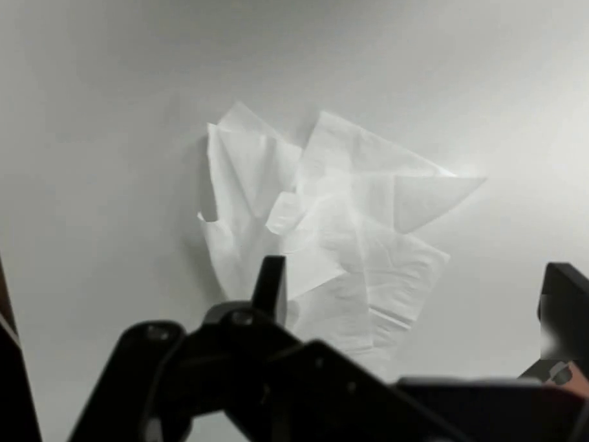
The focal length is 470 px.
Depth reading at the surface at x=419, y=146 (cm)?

~50.0 cm

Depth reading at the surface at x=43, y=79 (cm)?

~54.2 cm

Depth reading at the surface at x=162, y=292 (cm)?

~59.4 cm

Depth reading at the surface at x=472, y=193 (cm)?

~50.4 cm

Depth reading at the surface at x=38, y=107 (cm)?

~55.2 cm

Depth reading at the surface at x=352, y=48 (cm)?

~48.4 cm

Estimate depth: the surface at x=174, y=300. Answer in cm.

~59.5 cm

